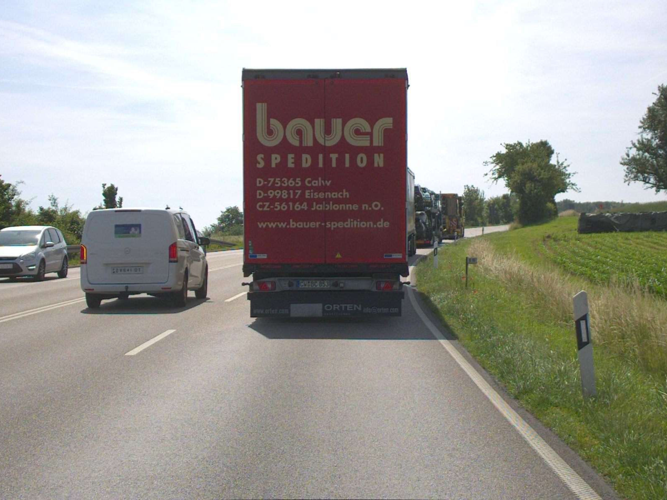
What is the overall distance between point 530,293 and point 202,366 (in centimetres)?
1542

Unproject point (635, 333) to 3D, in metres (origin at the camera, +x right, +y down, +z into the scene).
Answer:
(3.64, 1.01, 17.29)

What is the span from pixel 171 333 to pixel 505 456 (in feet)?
35.6

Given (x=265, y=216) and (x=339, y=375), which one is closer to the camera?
(x=339, y=375)

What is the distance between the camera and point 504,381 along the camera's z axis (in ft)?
46.8

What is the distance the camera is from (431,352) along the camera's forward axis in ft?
56.8

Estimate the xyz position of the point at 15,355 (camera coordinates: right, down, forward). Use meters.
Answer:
(-3.78, 1.25, 16.98)

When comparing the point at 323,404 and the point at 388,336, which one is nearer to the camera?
the point at 323,404

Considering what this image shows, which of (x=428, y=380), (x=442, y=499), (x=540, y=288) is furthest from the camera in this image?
(x=540, y=288)

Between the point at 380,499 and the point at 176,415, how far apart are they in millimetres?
3882

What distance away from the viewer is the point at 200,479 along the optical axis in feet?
28.4

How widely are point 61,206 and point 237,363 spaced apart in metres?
53.3

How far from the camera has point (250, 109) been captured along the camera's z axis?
21188 millimetres

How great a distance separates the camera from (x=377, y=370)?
1507 cm

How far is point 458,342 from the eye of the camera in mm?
18670

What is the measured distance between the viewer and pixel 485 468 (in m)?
9.02

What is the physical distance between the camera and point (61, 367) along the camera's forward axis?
50.5 ft

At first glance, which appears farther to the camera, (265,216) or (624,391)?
(265,216)

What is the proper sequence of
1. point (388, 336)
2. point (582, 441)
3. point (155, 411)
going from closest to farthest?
point (582, 441) → point (155, 411) → point (388, 336)

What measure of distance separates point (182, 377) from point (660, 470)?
22.7 ft

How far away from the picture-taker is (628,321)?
1794 centimetres

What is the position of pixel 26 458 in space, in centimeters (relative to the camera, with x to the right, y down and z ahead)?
(-204, 138, 948)

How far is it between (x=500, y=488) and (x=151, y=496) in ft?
6.83
